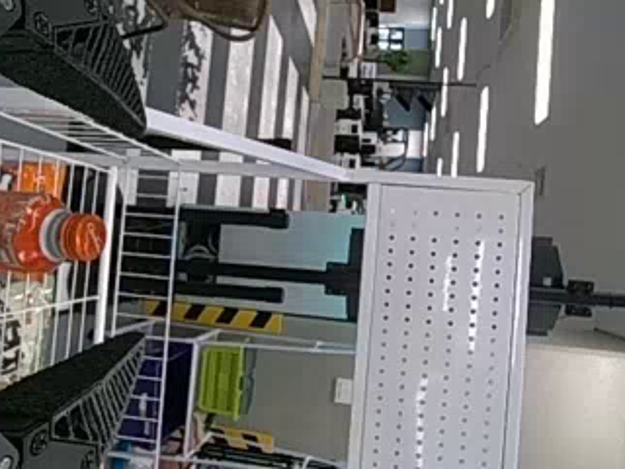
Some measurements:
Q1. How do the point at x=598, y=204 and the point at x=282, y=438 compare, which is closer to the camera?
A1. the point at x=282, y=438

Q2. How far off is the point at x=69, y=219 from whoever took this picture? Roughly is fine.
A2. 0.3 m

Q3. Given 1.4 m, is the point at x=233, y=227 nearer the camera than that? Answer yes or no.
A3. no

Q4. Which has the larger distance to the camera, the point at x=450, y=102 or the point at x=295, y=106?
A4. the point at x=450, y=102

